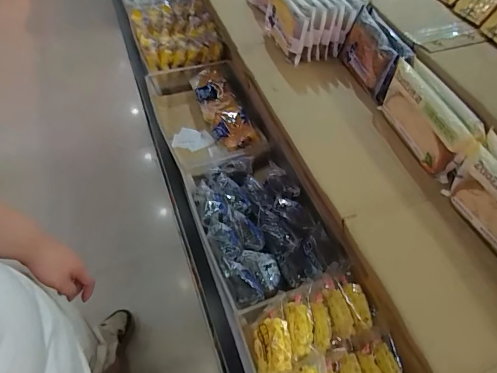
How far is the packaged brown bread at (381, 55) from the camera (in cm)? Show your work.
Edges: (361, 10), (412, 64)
Physical size: about 13.3 cm
Apparent size = sqrt((412 - 361)^2 + (64 - 10)^2) = 74 px
Focal length: about 380 px
Distance from the camera = focal length * physical size / apparent size = 380 * 13.3 / 74 = 68.3 cm
